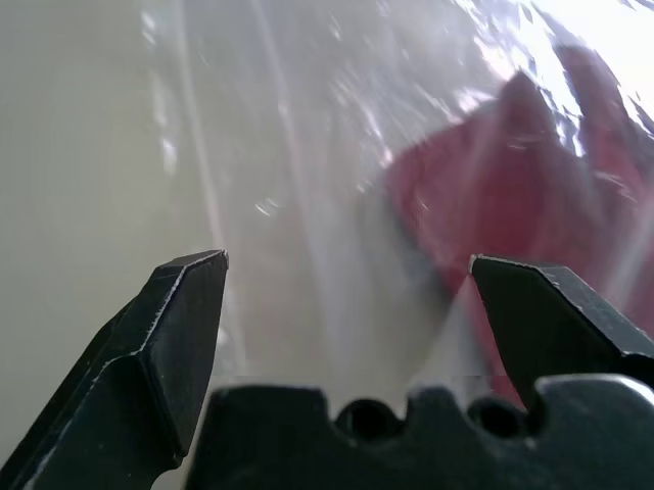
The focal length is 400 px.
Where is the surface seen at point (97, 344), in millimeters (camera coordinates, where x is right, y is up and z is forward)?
(-34, -15, 61)

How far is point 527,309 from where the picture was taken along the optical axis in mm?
78

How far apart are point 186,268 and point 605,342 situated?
0.238 feet

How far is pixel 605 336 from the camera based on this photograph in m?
0.061

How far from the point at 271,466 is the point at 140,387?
2.6cm

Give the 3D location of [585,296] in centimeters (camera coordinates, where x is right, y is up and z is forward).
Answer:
(4.5, -0.9, 6.8)

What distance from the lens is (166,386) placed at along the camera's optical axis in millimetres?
63

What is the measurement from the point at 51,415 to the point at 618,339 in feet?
0.267

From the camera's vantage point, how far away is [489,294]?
0.310ft

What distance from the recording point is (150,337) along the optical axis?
2.40 inches

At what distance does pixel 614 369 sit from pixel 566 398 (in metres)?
0.013

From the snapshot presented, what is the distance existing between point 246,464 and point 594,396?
0.149 ft

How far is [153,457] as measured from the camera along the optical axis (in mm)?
65

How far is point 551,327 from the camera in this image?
0.233 ft

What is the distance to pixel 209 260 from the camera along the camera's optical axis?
0.091 metres

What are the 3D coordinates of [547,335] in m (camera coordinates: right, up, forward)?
(0.041, -0.017, 0.072)

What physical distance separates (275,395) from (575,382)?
1.61 inches

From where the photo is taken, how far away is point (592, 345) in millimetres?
62
